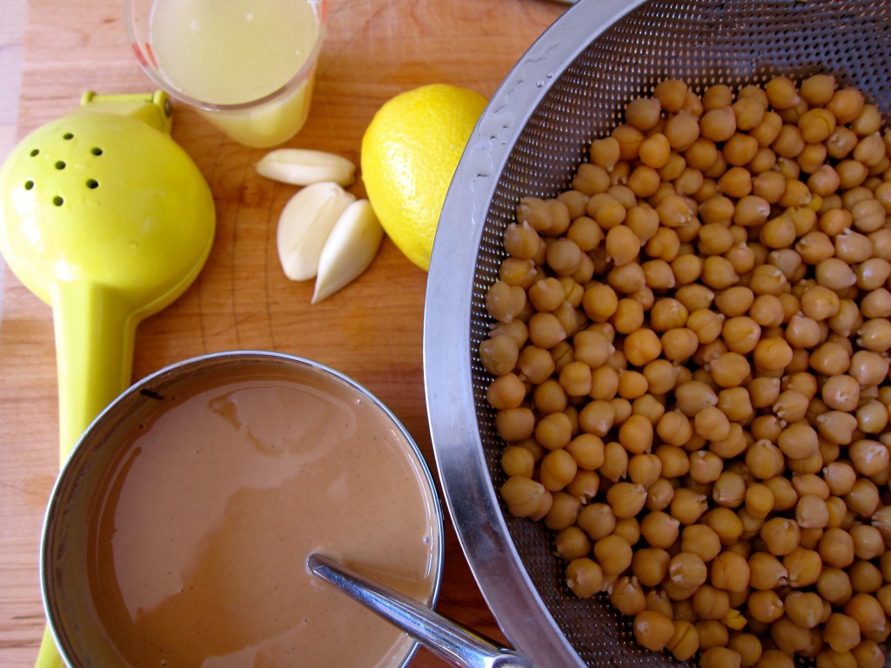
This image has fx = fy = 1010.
Operator: Let me know the depth of the peeled garlic clove at pixel 348,249. Reply in plain English.
Robot: Roughly 28.8 centimeters from the viewpoint.
Operator: In three-dimensional space, how far apart are the peeled garlic clove at pixel 348,249 and the spot at pixel 557,36? Reply in plain English.
Robot: Approximately 8.5 centimeters.
Operator: How far does the spot at pixel 847,559 lie from the point of view of this shot? Reply in plain English.
Robot: It's roughly 26.0 centimeters from the lens.
